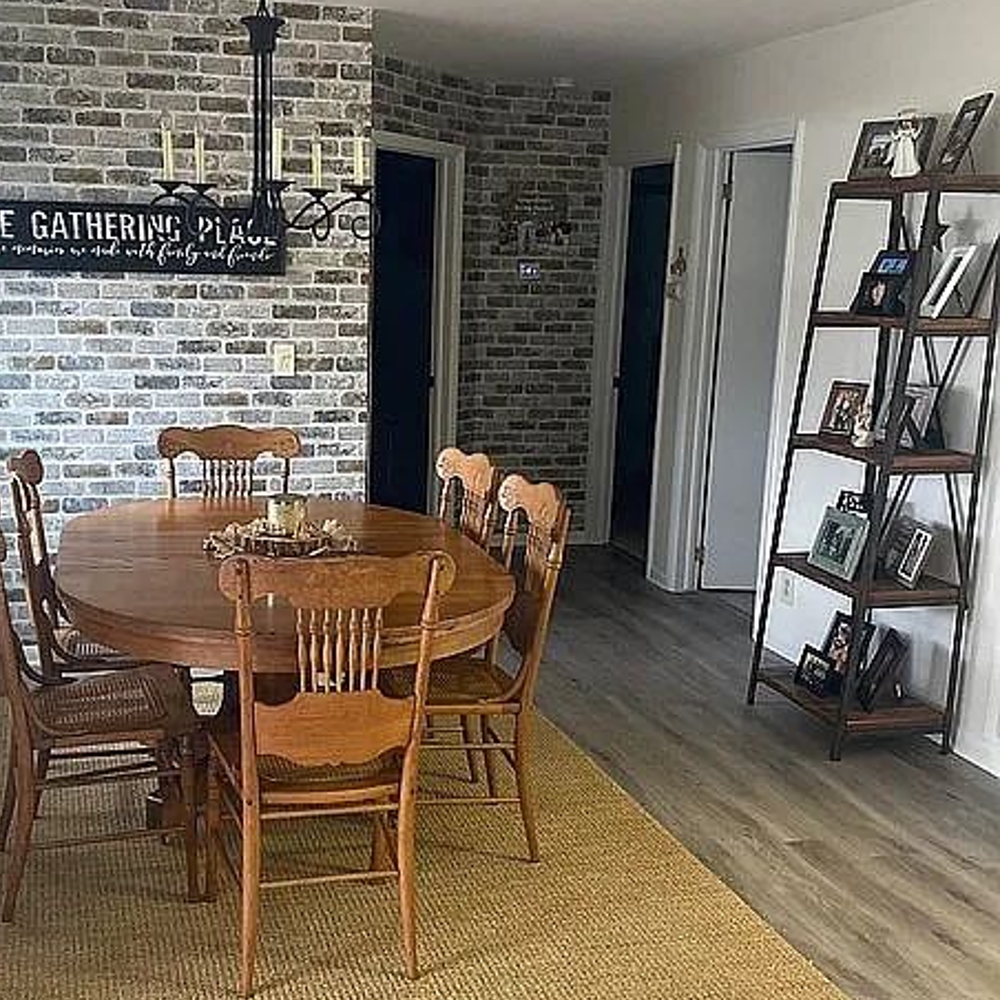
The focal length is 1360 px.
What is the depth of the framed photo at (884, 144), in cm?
453.1
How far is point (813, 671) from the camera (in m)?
4.648
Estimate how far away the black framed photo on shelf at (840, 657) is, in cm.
457.0
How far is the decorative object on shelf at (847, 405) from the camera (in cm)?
474.2
